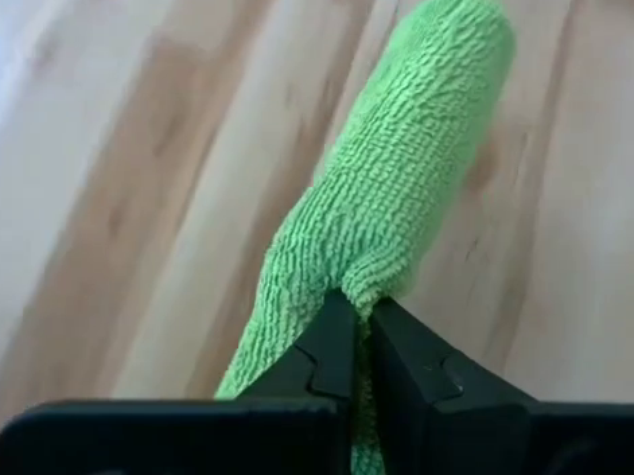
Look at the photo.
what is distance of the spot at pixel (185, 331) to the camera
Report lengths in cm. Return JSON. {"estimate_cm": 16}
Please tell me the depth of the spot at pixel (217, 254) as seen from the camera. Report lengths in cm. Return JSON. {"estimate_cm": 17}
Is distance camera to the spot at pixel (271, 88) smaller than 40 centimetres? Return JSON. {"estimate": true}
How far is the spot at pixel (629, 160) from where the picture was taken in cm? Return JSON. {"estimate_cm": 18}
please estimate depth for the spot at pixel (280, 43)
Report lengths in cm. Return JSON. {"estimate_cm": 19}
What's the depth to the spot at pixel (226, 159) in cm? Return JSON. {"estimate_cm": 18}
